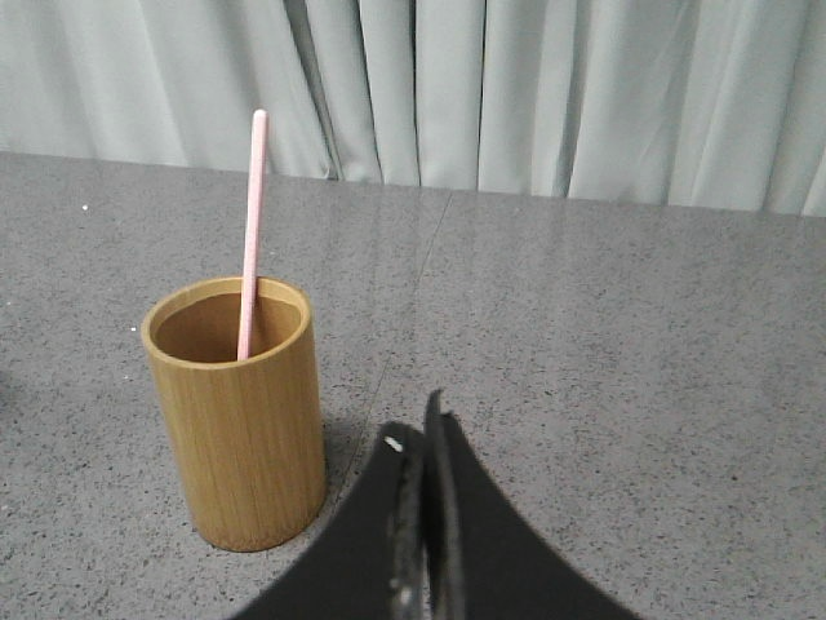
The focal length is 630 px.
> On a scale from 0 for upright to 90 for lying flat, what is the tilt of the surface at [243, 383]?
0 deg
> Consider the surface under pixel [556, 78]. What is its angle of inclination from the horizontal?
88 deg
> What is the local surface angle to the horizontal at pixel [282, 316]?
82 deg
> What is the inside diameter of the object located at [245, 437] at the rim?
7.7 cm
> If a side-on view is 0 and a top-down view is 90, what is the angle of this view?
34 deg
